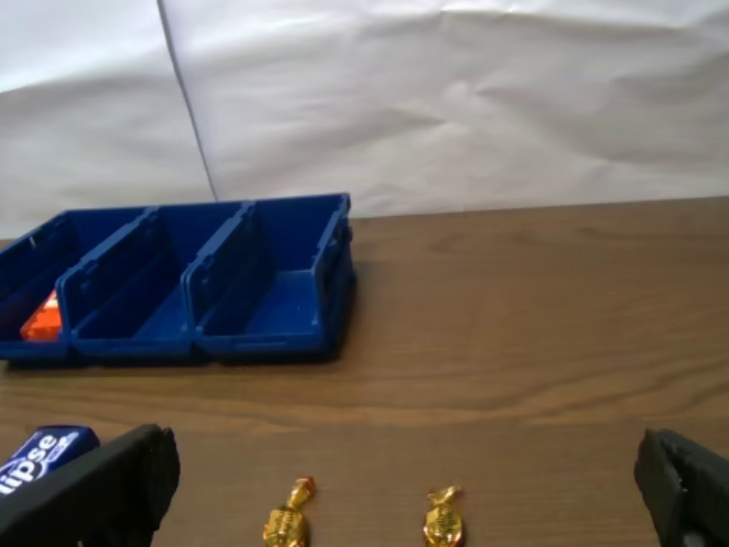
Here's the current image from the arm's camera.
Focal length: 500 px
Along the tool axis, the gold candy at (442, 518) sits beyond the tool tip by 9.7 centimetres.
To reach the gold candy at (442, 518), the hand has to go right.
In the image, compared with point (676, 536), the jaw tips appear higher.
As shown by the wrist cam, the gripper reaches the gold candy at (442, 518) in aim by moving down.
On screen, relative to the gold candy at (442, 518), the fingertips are higher.
